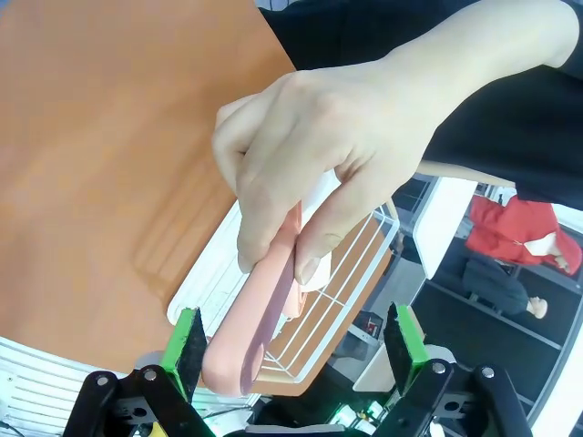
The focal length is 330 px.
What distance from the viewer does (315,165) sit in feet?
0.599

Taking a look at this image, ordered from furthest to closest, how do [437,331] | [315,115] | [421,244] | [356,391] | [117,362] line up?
[437,331] > [356,391] > [421,244] > [117,362] > [315,115]

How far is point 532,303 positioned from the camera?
2342 mm

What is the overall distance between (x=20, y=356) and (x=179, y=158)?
451 millimetres

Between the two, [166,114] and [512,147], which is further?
[512,147]

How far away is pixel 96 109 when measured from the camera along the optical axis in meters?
0.324

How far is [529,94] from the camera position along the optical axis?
1.319 feet

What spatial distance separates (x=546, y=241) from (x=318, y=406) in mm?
1883

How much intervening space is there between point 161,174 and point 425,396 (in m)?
0.418

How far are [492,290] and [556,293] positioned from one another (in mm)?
2098

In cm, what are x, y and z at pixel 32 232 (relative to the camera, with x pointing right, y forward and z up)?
(-31.1, 31.1, -1.1)

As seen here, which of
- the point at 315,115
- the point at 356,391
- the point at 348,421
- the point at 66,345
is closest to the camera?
the point at 315,115

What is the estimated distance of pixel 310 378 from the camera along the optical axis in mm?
1021

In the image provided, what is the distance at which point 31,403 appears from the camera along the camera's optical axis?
423mm

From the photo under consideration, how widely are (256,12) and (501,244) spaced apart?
229.5cm

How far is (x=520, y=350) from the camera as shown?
135.13 inches

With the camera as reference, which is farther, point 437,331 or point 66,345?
point 437,331

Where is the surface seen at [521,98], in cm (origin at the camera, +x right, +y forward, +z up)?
(37.5, 41.6, 20.3)

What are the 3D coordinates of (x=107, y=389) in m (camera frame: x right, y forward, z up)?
(-0.059, 0.086, -0.054)

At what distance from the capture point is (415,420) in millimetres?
77

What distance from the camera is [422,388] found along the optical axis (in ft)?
0.293

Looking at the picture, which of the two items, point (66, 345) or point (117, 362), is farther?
point (117, 362)

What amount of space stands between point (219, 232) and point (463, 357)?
4585 millimetres
